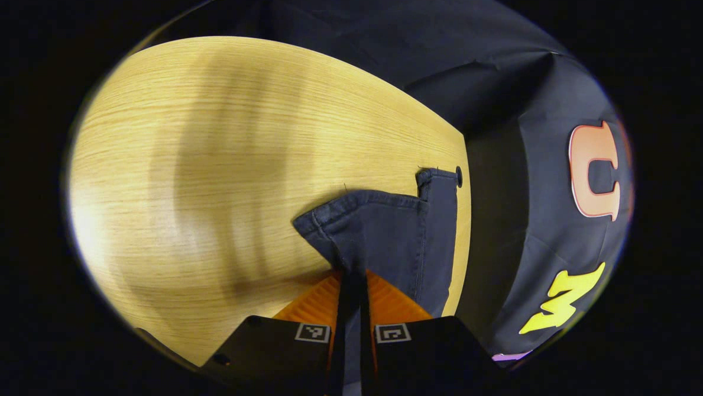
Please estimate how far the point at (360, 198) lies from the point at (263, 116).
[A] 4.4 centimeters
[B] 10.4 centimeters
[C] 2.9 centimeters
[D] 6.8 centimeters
[B]
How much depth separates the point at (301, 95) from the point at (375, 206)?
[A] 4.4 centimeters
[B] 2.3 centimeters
[A]
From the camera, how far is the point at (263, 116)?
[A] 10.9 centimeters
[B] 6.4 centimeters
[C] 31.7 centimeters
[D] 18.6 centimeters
[A]
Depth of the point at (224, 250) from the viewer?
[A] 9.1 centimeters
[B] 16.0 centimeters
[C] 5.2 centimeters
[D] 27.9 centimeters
[A]
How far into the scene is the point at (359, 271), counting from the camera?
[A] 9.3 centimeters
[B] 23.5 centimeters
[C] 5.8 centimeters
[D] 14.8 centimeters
[D]
